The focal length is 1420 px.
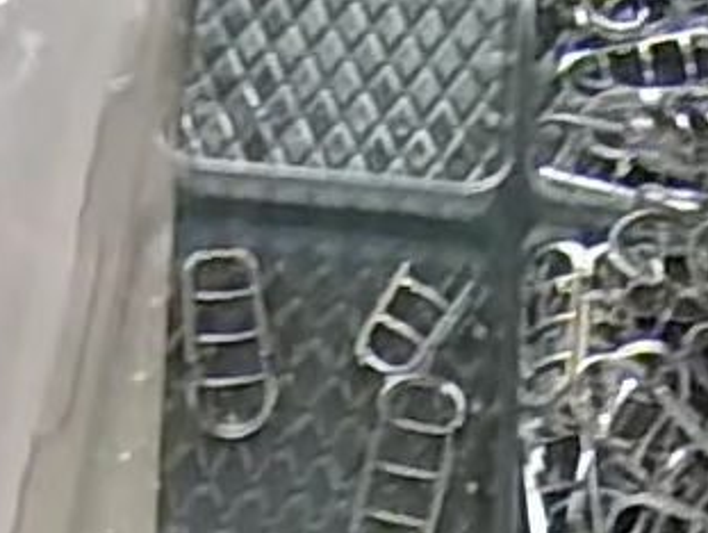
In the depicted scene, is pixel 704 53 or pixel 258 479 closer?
pixel 258 479

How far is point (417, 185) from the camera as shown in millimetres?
412

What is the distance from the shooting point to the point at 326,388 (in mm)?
385

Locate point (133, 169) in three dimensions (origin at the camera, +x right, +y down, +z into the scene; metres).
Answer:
(-0.061, -0.027, 0.394)

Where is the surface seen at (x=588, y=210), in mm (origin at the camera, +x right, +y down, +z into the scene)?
(67, -16, 403)

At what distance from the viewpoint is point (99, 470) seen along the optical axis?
36.9 centimetres

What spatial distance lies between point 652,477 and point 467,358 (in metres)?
0.061

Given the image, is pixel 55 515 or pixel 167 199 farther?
pixel 167 199

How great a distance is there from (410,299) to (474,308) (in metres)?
0.018

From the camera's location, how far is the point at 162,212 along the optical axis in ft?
1.322

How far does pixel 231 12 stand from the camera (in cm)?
43.9

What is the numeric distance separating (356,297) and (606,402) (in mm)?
76

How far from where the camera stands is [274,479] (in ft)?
1.230

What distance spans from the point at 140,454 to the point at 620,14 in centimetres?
19.3

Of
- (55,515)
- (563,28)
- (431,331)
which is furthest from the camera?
(563,28)

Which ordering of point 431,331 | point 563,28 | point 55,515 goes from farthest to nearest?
point 563,28 > point 431,331 > point 55,515

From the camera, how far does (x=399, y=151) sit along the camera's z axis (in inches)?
16.49

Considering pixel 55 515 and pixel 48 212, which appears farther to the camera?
pixel 48 212

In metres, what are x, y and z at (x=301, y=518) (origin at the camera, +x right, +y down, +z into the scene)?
(-0.013, 0.065, 0.372)

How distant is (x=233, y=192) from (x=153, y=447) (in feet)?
0.249

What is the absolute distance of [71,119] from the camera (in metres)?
0.419

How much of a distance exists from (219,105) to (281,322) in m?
0.072

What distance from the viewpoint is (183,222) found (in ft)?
1.333
